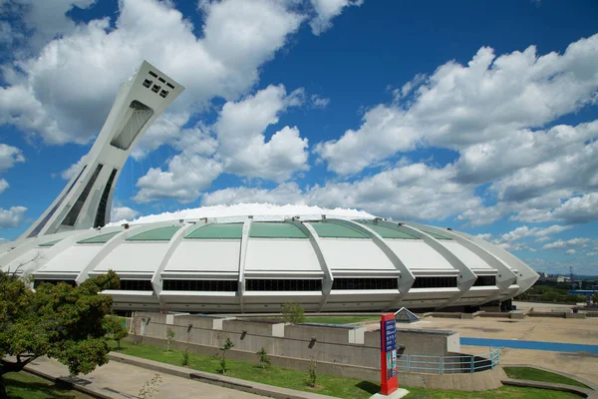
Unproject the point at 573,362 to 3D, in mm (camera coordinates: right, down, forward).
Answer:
(13242, 7859, 20156)

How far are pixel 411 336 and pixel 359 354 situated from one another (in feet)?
8.14

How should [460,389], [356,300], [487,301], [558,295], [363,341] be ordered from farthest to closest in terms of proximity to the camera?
[558,295], [487,301], [356,300], [363,341], [460,389]

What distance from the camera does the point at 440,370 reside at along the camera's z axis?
56.5 ft

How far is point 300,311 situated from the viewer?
27.5 meters

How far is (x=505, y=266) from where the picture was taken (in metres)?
40.9

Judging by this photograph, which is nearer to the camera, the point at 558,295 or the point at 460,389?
the point at 460,389

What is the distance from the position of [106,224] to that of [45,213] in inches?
272

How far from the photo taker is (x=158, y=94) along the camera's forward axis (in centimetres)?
5275

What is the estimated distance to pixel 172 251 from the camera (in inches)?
1442

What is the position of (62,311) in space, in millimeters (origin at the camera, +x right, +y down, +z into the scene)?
(-7283, 3450, 12859)

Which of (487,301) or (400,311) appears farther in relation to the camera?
(487,301)

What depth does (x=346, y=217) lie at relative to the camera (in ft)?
164

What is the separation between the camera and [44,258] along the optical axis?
37562mm

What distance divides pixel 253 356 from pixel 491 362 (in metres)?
11.2

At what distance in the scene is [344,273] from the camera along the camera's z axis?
114 ft

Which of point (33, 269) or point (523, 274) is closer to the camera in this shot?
point (33, 269)

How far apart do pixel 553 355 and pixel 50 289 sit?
23483 mm

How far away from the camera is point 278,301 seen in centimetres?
3412

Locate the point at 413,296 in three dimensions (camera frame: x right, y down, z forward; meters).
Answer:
(10.10, 8.60, 37.00)

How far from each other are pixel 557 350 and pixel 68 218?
165ft

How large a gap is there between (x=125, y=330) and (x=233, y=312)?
20528 millimetres

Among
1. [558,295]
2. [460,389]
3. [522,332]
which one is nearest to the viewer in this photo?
[460,389]
